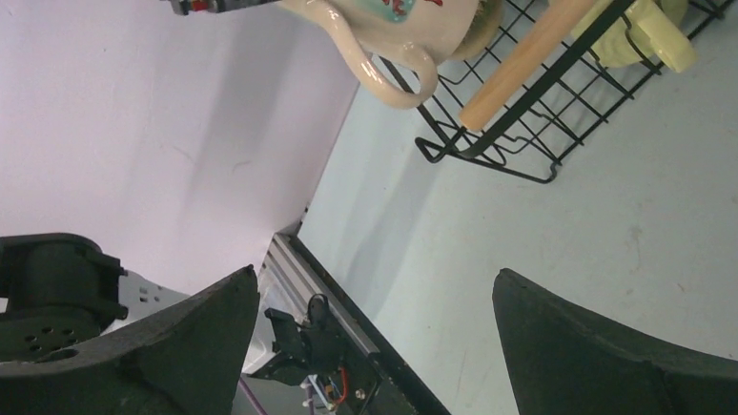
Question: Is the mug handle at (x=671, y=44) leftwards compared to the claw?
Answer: nope

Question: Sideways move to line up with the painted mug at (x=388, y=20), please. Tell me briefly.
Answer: Best guess: 0.8 centimeters to the right.

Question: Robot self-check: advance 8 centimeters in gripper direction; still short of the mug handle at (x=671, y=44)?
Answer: yep

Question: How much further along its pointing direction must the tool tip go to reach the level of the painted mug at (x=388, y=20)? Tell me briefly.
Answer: Close to 18.3 centimeters.

